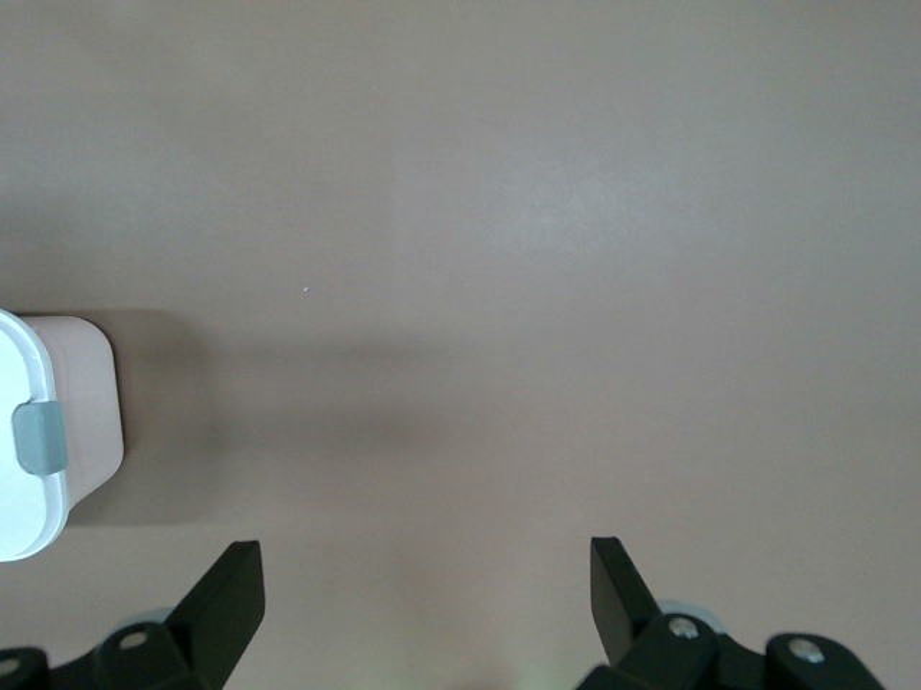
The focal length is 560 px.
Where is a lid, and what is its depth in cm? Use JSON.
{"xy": [33, 449], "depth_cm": 48.2}
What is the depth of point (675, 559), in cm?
65.9
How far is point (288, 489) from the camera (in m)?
0.652
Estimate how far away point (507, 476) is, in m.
0.646
